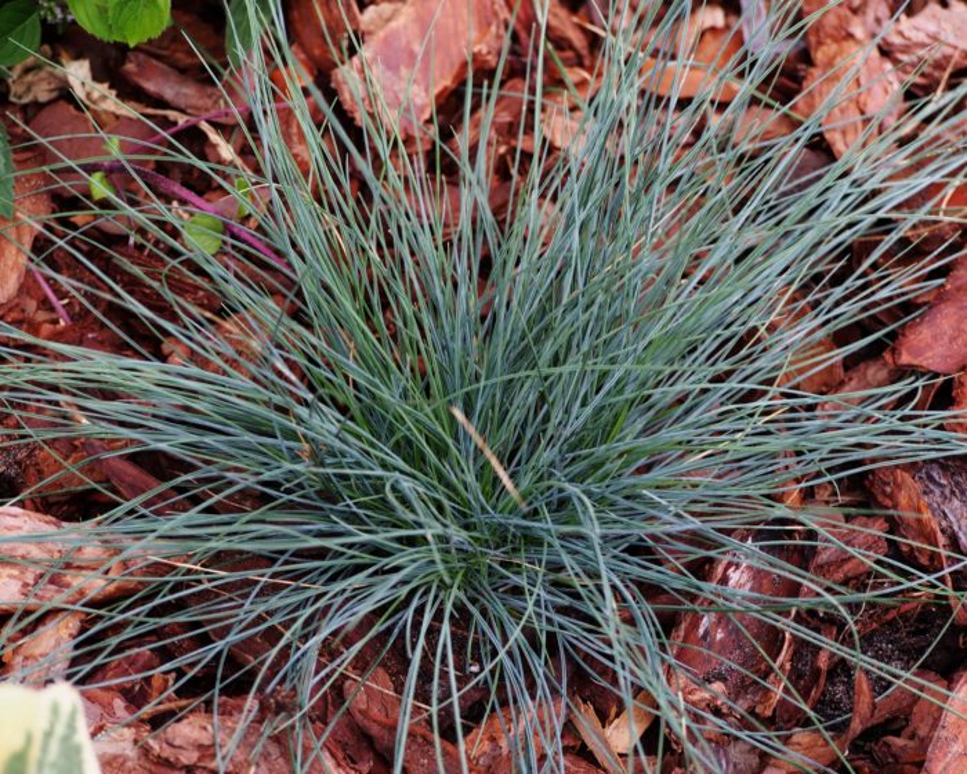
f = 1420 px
The estimated depth of the wood chip at (x=732, y=636) from the camera is 48.3 centimetres.
In camera coordinates, the red plant stem at (x=187, y=198) has a depth of 52.7 centimetres.
Looking through the camera, the surface at (x=666, y=625) is about 49.2 centimetres away.
The straight-line distance between the red plant stem at (x=187, y=198) and the wood chip at (x=732, y=636) is 25.3 centimetres.
The surface at (x=958, y=348) lies at roughly 53.5 centimetres from the camera.
